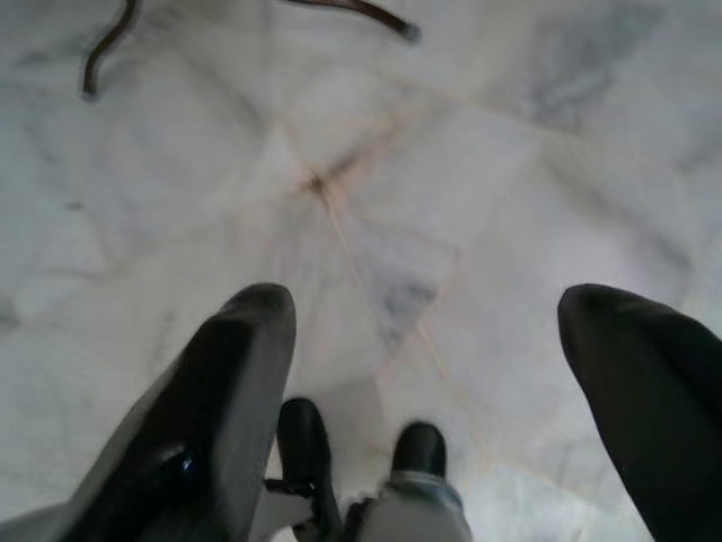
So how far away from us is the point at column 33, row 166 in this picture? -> Approx. 0.90 m.
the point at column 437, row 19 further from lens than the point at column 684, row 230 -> Yes.
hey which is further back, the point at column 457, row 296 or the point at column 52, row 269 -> The point at column 52, row 269.
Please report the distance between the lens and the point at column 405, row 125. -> Approx. 0.77 m.
